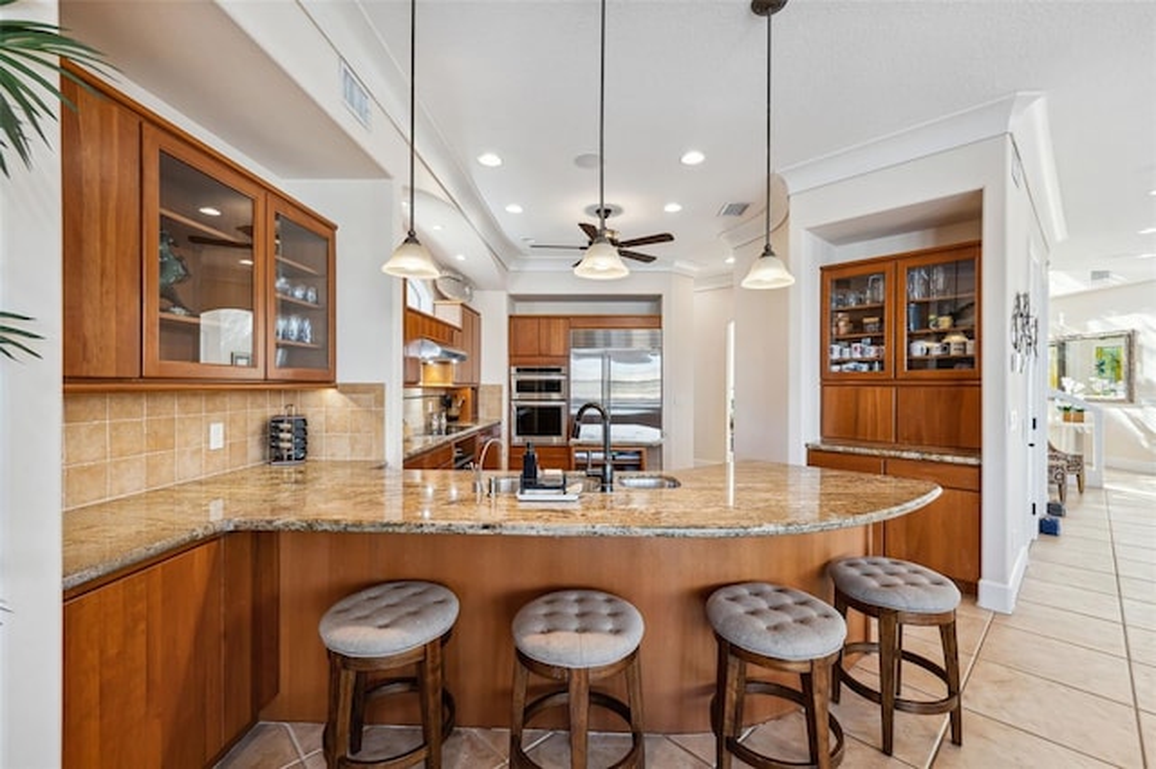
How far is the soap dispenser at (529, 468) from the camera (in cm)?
190.0
